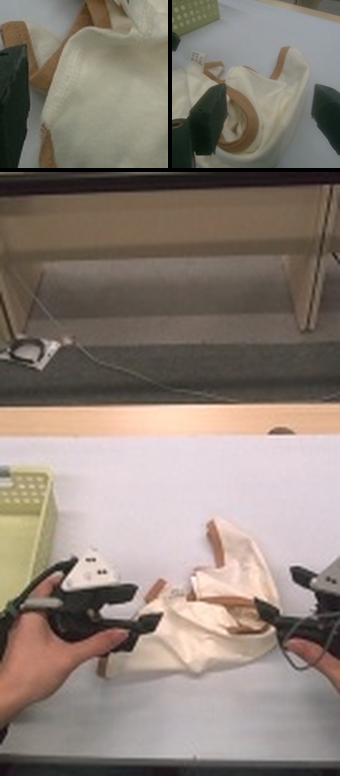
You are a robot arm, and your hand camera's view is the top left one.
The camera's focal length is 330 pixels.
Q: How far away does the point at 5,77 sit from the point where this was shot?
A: Depth: 8.0 centimeters.
